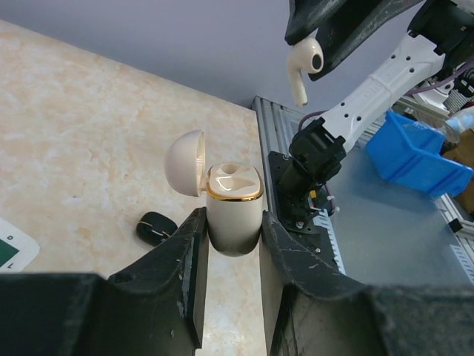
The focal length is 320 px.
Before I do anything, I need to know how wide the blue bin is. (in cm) Probably around 25.9 cm.
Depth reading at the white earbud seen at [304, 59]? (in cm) Around 14.1 cm.
